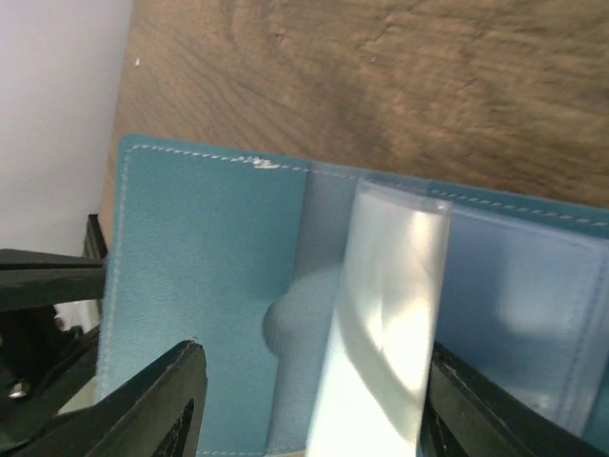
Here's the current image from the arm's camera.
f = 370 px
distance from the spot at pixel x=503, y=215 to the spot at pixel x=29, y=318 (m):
0.181
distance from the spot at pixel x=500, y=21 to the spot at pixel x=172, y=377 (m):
0.117
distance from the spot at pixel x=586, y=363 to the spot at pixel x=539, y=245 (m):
0.027
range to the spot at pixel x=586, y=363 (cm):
8.0
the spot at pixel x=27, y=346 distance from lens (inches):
5.7
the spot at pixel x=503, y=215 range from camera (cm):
9.0
